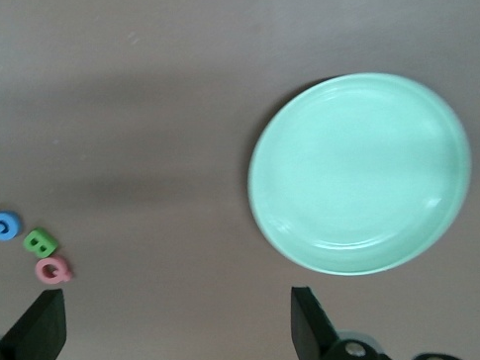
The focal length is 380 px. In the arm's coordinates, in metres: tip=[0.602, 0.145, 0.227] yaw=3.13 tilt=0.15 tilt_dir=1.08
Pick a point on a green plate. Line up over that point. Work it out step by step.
Green plate: at (360, 168)
Spot straight below the gripper: (205, 159)
Offset right in the picture ≈ 0.153 m
Offset up in the picture ≈ -0.008 m
Picture right, in the arm's axes = (cos(yaw), sin(yaw)) = (cos(3.13), sin(3.13)) = (-1.000, 0.012)
Picture up, in the arm's axes = (-sin(yaw), cos(yaw)) = (-0.012, -1.000)
Move = offset right × picture right + offset up × picture up = 0.153 × (-1.000, 0.012) + (-0.008) × (-0.012, -1.000) = (-0.153, 0.010) m
Goal = tip + move = (0.602, 0.145) + (-0.153, 0.010) = (0.449, 0.155) m
Distance to move = √((-0.153)² + 0.010²) = 0.153 m
Lined up already (within 0.02 m)? 0.153 ≥ 0.02, so no
